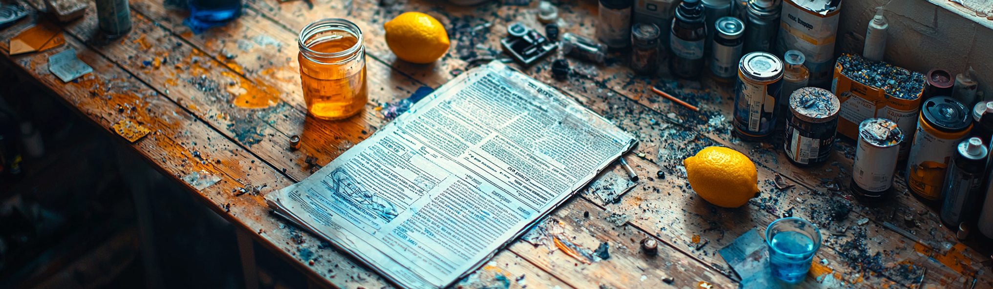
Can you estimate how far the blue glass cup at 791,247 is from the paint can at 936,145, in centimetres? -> Somewhere around 18.5 centimetres.
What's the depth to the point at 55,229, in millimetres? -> Somewhere near 1279 millimetres.
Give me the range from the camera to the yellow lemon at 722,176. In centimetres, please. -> The camera is 90.2 centimetres from the yellow lemon at 722,176.
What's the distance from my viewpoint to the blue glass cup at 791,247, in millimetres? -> Maybe 882 millimetres.
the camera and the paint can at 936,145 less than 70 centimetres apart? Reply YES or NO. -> NO.
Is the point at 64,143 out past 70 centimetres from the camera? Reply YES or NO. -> YES.
